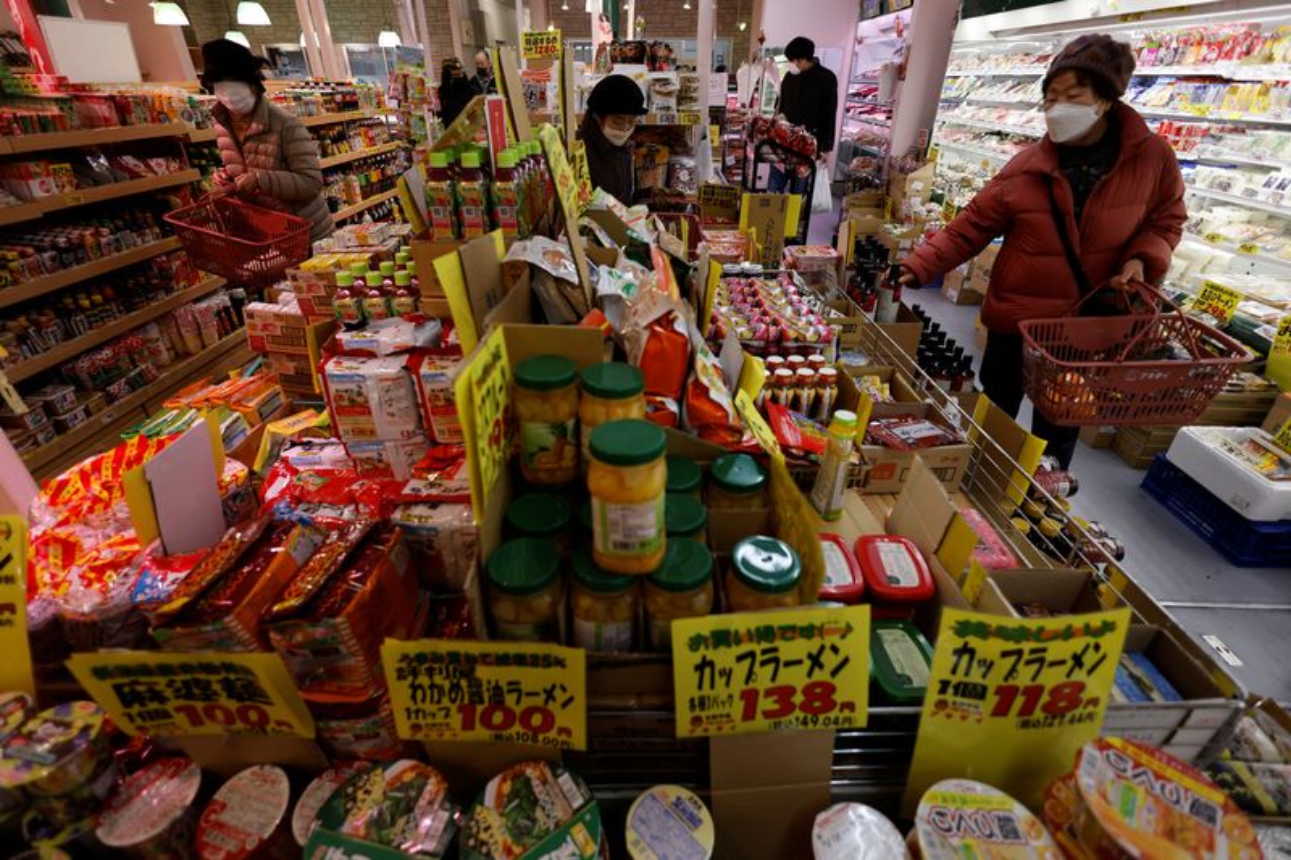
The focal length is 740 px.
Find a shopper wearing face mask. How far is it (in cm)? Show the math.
Location: (1067, 217)
Opposite edges: (993, 400), (1128, 49)
Size in pixels = √((1128 - 993)² + (400 - 49)²) = 376 px
Actual size ≈ 78.7 cm
Depth = focal length × actual size / size in pixels = 740 × 78.7 / 376 = 154.9 cm
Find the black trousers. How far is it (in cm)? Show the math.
Location: (1012, 394)
Opposite edges: (986, 336), (1070, 465)
Size in pixels = √((1070 - 986)² + (465 - 336)²) = 154 px
Actual size ≈ 36.9 cm
Depth = focal length × actual size / size in pixels = 740 × 36.9 / 154 = 177.3 cm
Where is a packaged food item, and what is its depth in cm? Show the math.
Location: (628, 496)
Opposite edges: (626, 420), (628, 573)
Size in pixels = √((628 - 626)² + (573 - 420)²) = 153 px
Actual size ≈ 16.2 cm
Depth = focal length × actual size / size in pixels = 740 × 16.2 / 153 = 78.4 cm
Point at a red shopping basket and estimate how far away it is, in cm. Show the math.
Location: (1125, 365)
Opposite edges: (1022, 370), (1249, 357)
Size in pixels = √((1249 - 1022)² + (370 - 357)²) = 227 px
Actual size ≈ 44.4 cm
Depth = focal length × actual size / size in pixels = 740 × 44.4 / 227 = 144.7 cm
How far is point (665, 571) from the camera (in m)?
0.820
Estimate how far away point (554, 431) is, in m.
0.916
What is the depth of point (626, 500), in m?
0.779
